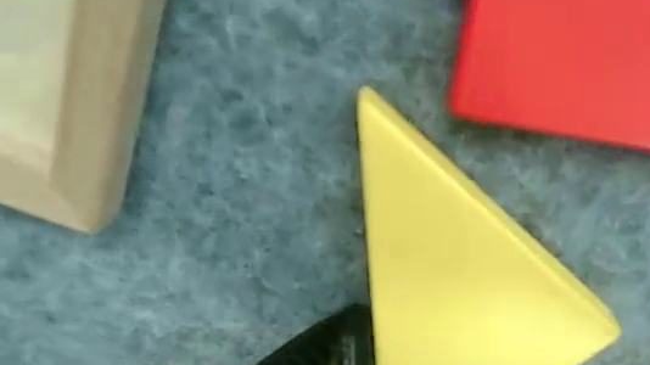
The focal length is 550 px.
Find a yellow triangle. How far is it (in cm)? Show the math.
Location: (463, 292)
Endpoints: (370, 287), (571, 272)
Size in pixels = sqrt((571 - 370)**2 + (287 - 272)**2) = 202 px
Real size ~ 3.9 cm
Depth = focal length * real size / size in pixels = 550 * 3.9 / 202 = 10.6 cm
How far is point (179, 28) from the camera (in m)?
0.091
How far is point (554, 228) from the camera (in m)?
0.105
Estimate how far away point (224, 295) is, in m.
0.115
